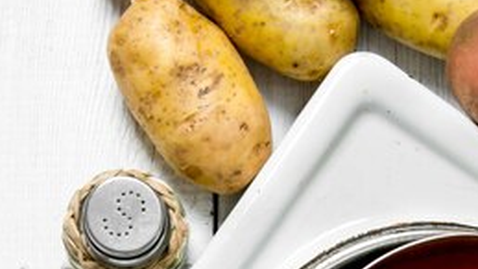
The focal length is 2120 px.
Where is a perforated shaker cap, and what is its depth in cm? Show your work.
Pixel: (124, 222)
Endpoints: (109, 179), (141, 268)
Span in the image = √((141 - 109)² + (268 - 179)²) = 95 px
Actual span ≈ 4.5 cm
Depth = focal length × actual span / span in the image = 2120 × 4.5 / 95 = 100.4 cm
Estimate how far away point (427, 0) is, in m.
1.03
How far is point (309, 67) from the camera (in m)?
1.03
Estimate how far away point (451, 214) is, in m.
1.00
